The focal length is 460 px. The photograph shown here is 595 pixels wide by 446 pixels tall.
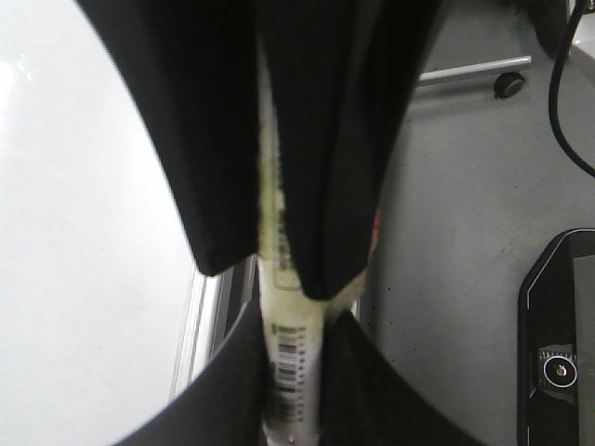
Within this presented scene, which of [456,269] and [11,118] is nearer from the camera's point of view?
[11,118]

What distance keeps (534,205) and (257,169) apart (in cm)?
109.8

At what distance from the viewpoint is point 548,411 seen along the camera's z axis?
818mm

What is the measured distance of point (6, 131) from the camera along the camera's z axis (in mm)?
292

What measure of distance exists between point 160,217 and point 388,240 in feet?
2.946

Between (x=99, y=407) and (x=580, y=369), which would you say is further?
(x=580, y=369)

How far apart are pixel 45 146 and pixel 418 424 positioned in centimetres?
29.8

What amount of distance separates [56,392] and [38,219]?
0.102m

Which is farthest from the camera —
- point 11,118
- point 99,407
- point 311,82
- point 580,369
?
point 580,369

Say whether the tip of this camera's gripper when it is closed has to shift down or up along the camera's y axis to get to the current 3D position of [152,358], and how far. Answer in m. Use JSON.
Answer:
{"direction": "down", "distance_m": 0.059}

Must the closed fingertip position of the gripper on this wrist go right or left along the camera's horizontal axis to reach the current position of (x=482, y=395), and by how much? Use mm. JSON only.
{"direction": "right", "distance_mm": 381}

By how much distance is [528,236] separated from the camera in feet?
3.351

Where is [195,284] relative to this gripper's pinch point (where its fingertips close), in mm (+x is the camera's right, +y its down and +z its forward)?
(-65, 18, 177)

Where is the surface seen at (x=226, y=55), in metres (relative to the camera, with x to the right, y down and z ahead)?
(-0.011, -0.023, 0.071)

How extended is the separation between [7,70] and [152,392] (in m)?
0.226

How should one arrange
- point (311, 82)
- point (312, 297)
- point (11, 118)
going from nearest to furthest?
point (311, 82) < point (312, 297) < point (11, 118)

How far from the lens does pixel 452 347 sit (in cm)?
100.6

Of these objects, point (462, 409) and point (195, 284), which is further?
point (462, 409)

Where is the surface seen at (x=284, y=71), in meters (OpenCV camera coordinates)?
(-0.002, -0.019, 0.066)

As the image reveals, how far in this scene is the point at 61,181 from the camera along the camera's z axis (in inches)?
11.51

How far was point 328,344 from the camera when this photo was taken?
0.096 metres

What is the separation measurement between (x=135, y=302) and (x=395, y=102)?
24.9cm

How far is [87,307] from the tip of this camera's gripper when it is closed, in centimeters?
20.6

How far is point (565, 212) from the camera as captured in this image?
1.014m

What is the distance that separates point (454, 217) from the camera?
3.597ft

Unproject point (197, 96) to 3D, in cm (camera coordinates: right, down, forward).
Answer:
(-1.6, -1.8, 7.5)

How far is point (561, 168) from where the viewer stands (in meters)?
1.048
